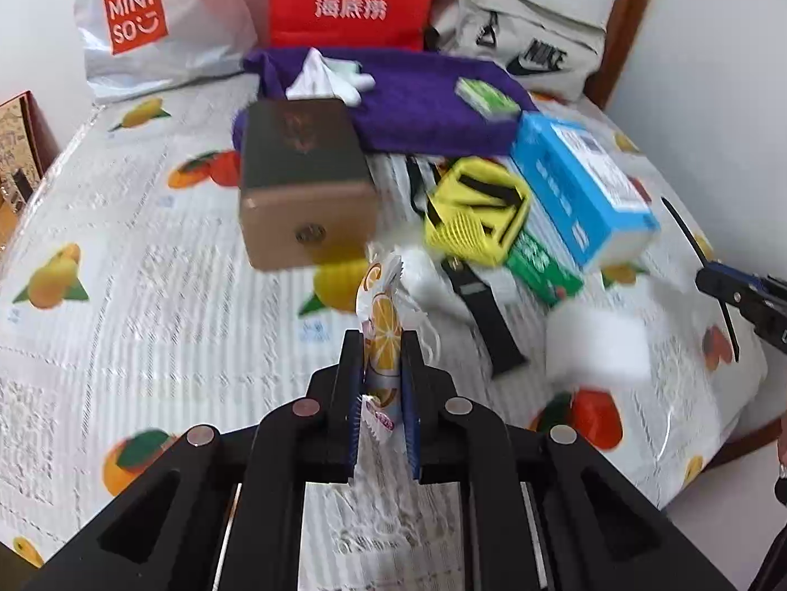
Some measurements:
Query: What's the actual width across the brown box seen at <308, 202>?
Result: 2.9 in
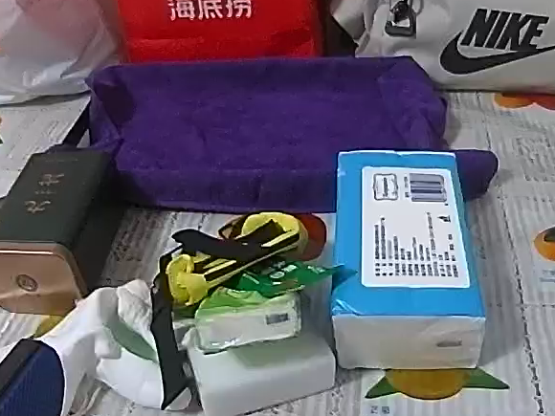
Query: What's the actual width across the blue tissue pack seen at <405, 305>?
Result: 3.4 in
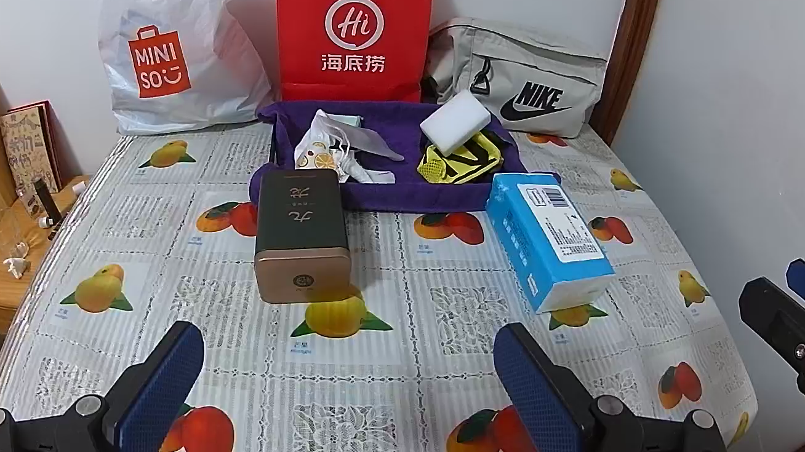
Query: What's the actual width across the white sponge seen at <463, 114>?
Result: 2.1 in
